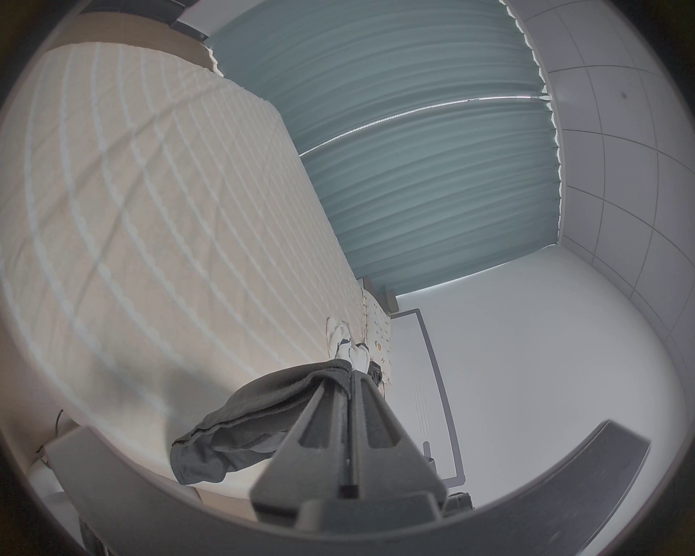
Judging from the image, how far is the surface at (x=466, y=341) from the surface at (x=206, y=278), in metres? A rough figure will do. 1.67 metres
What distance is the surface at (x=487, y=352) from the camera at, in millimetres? 1155 millimetres
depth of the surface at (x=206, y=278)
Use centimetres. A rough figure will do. 32 centimetres
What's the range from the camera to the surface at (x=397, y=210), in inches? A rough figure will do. 63 inches
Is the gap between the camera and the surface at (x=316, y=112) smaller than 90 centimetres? No
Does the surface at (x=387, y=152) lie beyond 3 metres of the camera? No
